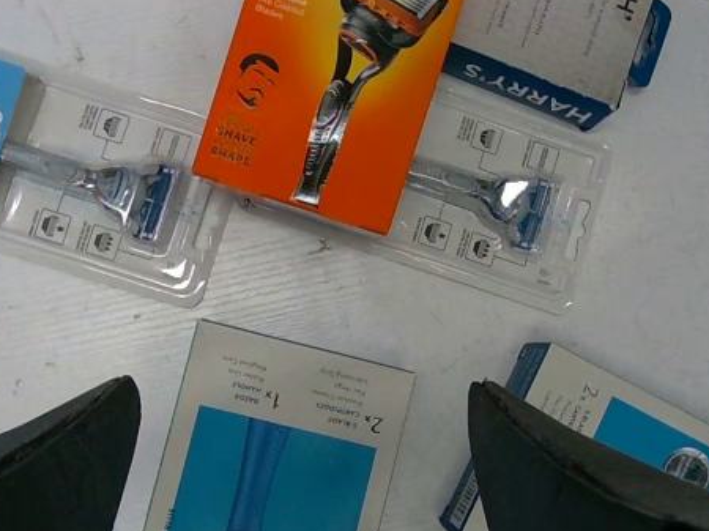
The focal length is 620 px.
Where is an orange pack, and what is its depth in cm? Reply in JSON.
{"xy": [345, 29], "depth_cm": 29.3}
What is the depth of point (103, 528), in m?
0.125
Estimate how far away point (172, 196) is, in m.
0.329
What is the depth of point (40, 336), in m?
0.329
